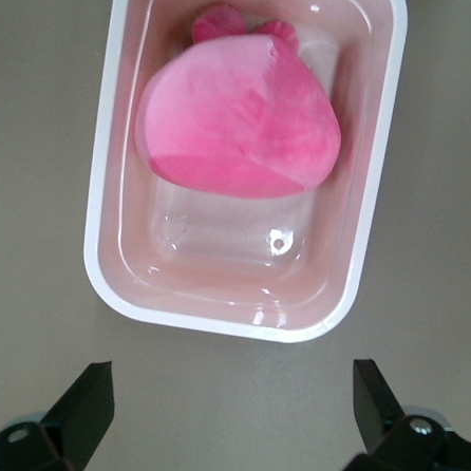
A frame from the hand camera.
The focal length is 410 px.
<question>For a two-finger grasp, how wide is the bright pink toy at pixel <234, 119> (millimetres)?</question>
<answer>177</answer>
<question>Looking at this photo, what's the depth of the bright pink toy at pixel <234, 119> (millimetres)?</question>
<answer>339</answer>
